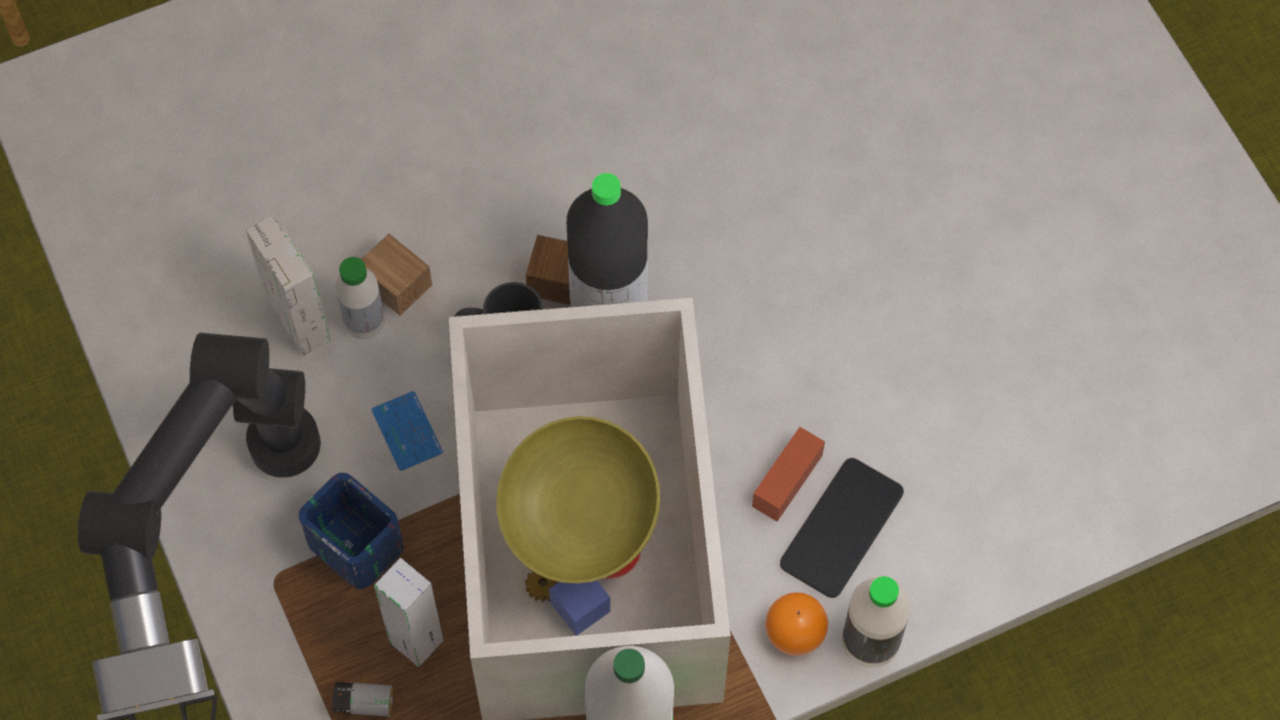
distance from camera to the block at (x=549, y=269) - 281 cm
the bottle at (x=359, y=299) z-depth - 274 cm
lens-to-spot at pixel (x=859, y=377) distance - 281 cm
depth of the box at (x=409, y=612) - 251 cm
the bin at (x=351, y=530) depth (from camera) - 273 cm
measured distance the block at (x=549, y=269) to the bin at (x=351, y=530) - 37 cm
